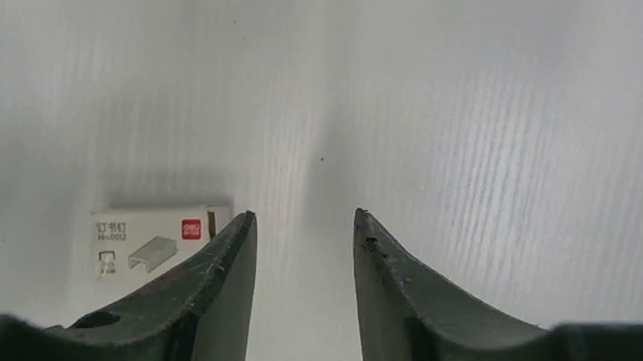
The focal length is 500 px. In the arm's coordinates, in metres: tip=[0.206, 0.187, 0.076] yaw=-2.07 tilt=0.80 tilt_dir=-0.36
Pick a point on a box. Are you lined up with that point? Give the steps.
Box: pixel (159, 238)
Where the gripper would land if lowered vertically: (327, 191)
Gap right in the picture ≈ -0.070 m
Gap up in the picture ≈ -0.021 m
Picture right, in the arm's axes = (cos(yaw), sin(yaw)) = (cos(-2.07), sin(-2.07)) = (-0.479, -0.878)
Picture up, in the arm's axes = (-sin(yaw), cos(yaw)) = (0.878, -0.479)
Move = gap right × picture right + gap up × picture up = -0.070 × (-0.479, -0.878) + (-0.021) × (0.878, -0.479) = (0.015, 0.072) m
Target = tip + move = (0.206, 0.187) + (0.015, 0.072) = (0.221, 0.259) m
Distance to move = √(0.015² + 0.072²) = 0.074 m
Lined up (within 0.02 m)? 0.074 ≥ 0.02, so no
